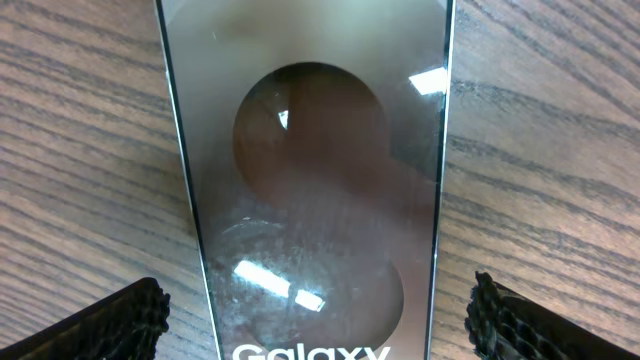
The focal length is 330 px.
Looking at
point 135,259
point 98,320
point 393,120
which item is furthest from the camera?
point 135,259

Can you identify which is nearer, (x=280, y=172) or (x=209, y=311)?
(x=280, y=172)

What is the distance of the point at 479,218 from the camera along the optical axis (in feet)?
0.372

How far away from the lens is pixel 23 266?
4.66 inches

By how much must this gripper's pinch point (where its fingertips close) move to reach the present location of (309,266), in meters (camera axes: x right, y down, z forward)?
(-0.003, -0.005, 0.014)

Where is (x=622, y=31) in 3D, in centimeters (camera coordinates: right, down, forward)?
(9.0, -4.4, 9.6)

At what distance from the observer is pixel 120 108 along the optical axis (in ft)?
0.334

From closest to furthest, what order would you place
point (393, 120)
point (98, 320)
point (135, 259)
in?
point (98, 320) < point (393, 120) < point (135, 259)

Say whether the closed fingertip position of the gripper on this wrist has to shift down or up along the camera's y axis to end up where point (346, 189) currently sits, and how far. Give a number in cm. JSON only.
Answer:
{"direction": "up", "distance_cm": 3.1}

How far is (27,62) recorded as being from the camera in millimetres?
98

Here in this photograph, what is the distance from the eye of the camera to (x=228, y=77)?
3.58 inches

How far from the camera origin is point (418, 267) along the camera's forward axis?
0.354ft

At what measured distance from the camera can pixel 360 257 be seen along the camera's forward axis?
0.108m

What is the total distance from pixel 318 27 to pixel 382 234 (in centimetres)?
6.4

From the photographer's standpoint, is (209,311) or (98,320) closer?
(98,320)

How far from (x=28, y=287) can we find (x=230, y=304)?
78mm

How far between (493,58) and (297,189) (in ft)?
0.235

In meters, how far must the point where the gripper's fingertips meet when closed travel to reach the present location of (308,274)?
0.015

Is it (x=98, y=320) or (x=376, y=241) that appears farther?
(x=376, y=241)

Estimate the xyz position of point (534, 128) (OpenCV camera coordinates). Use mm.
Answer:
(69, -17, 104)

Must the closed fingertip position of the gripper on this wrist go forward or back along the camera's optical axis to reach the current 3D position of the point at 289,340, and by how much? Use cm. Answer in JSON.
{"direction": "forward", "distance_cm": 2.3}

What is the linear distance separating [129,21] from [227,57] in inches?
1.31

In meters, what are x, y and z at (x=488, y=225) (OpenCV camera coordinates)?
(0.059, 0.016, 0.114)

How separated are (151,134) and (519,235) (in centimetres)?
13.1

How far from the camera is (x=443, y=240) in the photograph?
0.379 ft

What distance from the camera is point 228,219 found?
0.104 m

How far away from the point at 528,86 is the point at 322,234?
0.261ft
